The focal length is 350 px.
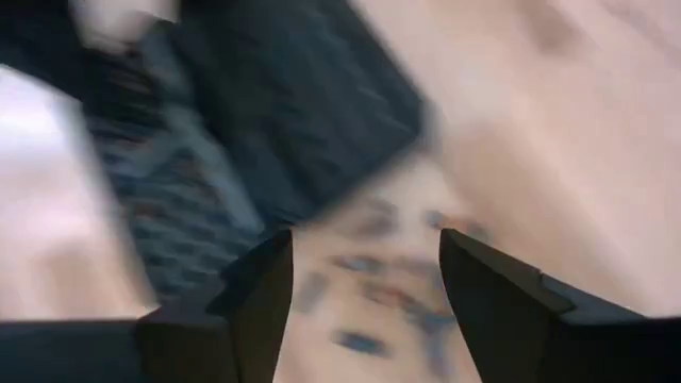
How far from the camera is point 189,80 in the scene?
0.201m

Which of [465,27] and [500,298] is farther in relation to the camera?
[465,27]

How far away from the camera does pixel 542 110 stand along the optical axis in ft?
0.517

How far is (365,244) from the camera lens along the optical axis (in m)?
0.176

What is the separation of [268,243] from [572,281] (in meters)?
0.134

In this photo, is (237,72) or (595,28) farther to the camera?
(237,72)

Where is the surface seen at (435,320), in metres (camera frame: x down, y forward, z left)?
(0.061, 0.163, -0.046)

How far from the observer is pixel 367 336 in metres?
0.172

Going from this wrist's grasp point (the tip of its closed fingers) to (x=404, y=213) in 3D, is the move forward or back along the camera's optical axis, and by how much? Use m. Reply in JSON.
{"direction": "forward", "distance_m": 0.063}

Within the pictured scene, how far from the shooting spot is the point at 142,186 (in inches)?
8.12

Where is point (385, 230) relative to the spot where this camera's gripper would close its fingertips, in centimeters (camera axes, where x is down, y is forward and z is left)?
(0.0, 6.5, -1.3)

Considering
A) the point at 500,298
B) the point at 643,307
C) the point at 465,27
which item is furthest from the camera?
the point at 465,27

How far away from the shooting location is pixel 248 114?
194mm

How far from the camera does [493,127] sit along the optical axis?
163 mm

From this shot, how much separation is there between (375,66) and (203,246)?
0.135 m

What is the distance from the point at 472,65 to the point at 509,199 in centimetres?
6.8

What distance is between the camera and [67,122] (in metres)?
0.251

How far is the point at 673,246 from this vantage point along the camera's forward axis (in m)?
0.139

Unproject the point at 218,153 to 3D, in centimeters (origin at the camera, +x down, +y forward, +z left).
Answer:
(-2.2, 19.4, 6.8)

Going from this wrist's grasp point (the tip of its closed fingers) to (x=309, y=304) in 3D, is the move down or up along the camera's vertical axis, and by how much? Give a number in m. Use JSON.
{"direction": "down", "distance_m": 0.041}

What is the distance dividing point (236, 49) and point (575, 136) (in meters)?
0.181

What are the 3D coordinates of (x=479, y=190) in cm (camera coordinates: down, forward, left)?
(-0.1, 16.2, -6.6)

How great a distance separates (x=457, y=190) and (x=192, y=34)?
17.7 centimetres

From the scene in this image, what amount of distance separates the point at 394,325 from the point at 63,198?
246 mm

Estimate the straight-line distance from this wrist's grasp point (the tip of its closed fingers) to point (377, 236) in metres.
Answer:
0.066

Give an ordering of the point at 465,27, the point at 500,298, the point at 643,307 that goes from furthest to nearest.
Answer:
the point at 465,27
the point at 643,307
the point at 500,298
